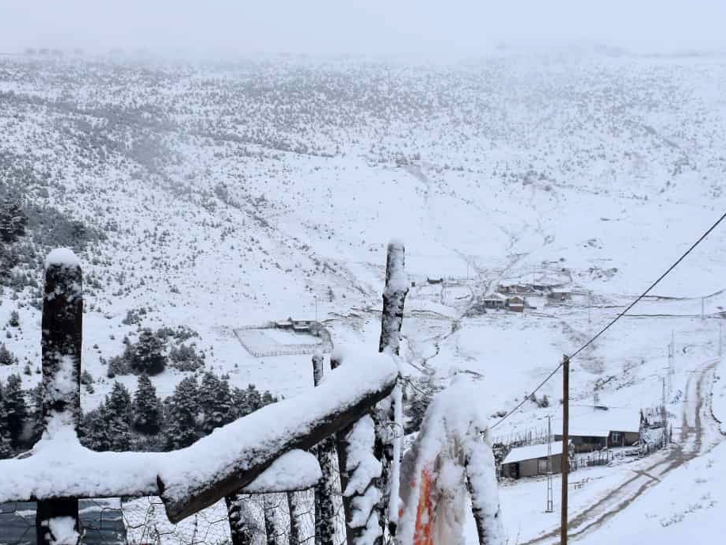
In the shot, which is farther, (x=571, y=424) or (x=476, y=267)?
(x=476, y=267)

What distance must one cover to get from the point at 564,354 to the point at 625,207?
3443cm

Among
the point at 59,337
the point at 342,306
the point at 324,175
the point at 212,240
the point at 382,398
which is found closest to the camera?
the point at 59,337

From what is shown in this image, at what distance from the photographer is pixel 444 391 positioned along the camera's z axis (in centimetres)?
236

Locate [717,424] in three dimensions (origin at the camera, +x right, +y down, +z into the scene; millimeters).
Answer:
(14251, 6111, 30167)

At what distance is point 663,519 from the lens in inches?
442

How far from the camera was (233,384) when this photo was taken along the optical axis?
31.6 m

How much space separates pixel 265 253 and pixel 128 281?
13054 mm

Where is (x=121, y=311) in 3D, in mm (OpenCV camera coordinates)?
(-14078, 2305, 38891)

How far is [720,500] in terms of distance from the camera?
420 inches

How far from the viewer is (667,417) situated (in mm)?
32241

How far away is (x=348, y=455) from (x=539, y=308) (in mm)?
48456

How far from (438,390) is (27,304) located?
119 feet

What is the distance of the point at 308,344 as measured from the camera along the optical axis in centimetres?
3886

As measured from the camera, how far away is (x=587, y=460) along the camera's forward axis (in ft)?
100

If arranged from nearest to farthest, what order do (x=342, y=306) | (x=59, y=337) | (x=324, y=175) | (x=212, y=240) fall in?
(x=59, y=337), (x=342, y=306), (x=212, y=240), (x=324, y=175)

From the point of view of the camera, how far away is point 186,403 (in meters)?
27.3

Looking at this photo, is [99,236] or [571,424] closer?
[571,424]

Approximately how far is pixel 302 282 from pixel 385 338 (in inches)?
1861

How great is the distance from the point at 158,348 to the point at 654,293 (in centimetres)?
3919

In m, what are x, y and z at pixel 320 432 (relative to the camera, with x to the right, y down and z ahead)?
(-0.12, 0.44, 1.89)

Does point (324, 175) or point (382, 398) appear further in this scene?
point (324, 175)

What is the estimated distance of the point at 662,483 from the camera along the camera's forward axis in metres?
18.4
